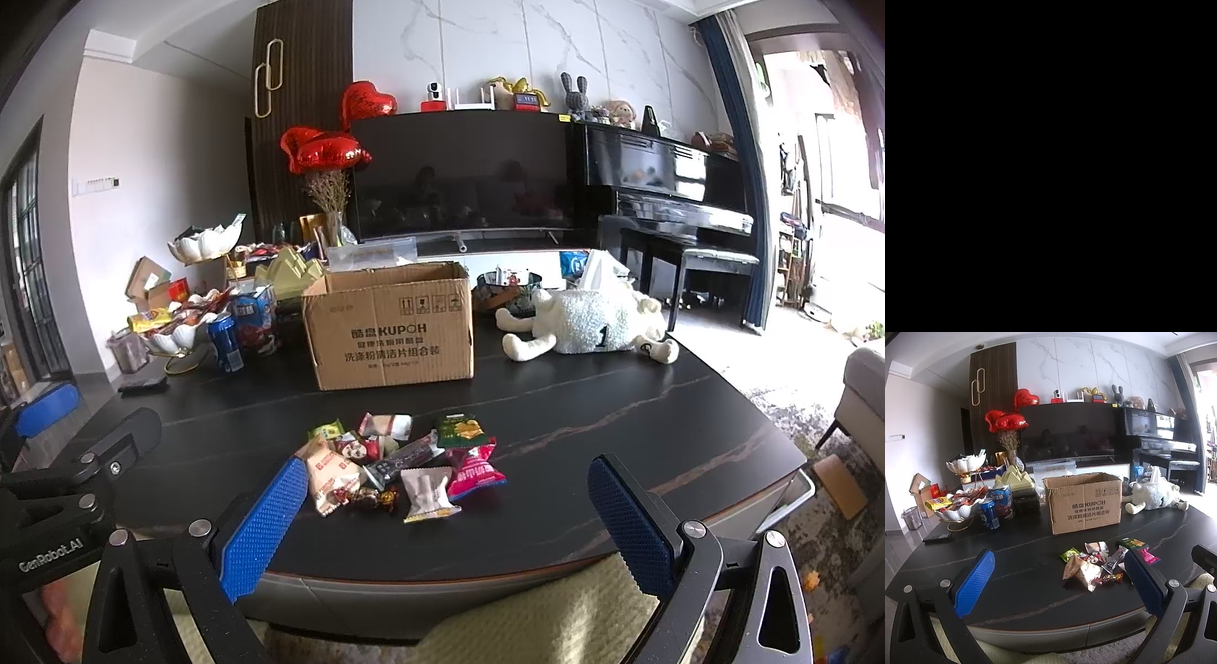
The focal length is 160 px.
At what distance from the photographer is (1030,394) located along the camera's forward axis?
61.77 inches

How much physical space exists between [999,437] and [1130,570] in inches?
73.10

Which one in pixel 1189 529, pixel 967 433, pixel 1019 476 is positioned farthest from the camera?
pixel 967 433

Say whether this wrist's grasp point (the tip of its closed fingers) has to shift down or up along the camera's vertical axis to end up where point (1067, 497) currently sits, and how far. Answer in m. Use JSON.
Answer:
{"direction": "up", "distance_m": 0.042}

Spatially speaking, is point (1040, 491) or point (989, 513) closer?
point (989, 513)

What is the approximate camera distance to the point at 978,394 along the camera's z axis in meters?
1.510

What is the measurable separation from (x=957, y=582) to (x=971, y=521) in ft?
2.097

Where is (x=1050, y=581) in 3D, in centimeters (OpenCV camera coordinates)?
(-0.3, 18.5, 31.5)

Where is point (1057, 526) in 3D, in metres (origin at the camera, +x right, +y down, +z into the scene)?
(0.020, 0.087, 0.469)

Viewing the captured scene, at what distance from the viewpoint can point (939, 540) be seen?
1.640 feet

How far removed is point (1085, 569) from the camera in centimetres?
29.6

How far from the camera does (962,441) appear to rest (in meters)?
3.337

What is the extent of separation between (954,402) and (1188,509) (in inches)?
172.85

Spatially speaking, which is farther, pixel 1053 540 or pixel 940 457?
pixel 940 457

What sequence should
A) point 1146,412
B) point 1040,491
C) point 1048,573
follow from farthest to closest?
point 1146,412, point 1040,491, point 1048,573

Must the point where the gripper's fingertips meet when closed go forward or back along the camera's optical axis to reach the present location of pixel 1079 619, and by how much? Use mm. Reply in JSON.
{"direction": "forward", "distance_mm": 88}

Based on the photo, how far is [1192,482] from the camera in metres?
1.632

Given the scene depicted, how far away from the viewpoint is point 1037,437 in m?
1.769

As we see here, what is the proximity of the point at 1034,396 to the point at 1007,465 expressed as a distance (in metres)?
0.898

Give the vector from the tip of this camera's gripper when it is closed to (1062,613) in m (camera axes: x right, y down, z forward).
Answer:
(0.013, 0.173, 0.103)

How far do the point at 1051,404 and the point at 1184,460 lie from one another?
1834 mm

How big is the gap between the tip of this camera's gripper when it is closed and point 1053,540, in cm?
34.2

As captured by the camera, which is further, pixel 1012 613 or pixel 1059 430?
pixel 1059 430

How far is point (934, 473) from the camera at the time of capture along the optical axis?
2.263 meters

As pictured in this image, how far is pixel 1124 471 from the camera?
1677 millimetres

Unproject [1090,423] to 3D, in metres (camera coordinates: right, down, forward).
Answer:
(0.466, -0.915, 1.737)

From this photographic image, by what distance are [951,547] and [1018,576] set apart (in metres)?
0.308
